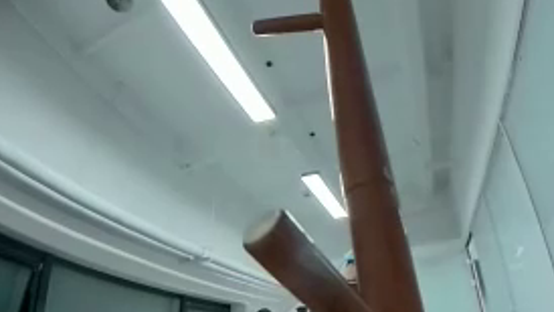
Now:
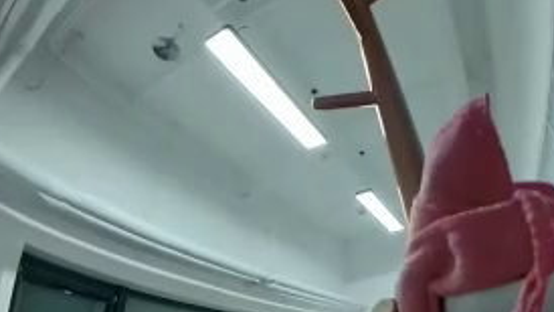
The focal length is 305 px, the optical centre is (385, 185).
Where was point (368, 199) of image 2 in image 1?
[314, 182]
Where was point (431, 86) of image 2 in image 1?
[391, 73]
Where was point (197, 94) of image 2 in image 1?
[146, 52]
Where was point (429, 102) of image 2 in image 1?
[387, 89]
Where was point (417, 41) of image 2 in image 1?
[381, 26]
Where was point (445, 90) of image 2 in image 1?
[404, 80]
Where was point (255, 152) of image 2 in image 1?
[201, 122]
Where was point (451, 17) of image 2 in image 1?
[419, 7]
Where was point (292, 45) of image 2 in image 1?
[252, 12]
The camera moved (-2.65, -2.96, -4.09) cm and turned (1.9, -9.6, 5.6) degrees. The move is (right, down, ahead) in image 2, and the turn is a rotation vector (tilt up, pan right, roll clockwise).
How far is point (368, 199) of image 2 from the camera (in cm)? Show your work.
Match in image 1: (314, 182)
Lens distortion: small
Without the rotation = (314, 182) rotated by (-1.9, 9.6, -5.6) degrees = (367, 196)
Shift in y = 196 - 199 = -3 px, too small to triangulate
Depth by eye ~ 334.3 cm
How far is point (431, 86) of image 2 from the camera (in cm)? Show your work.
Match in image 1: (391, 73)
Lens distortion: small
Without the rotation = (391, 73) rotated by (-1.9, 9.6, -5.6) degrees = (432, 80)
Shift in y = 80 - 86 = -6 px, too small to triangulate
Depth by eye ~ 283.0 cm
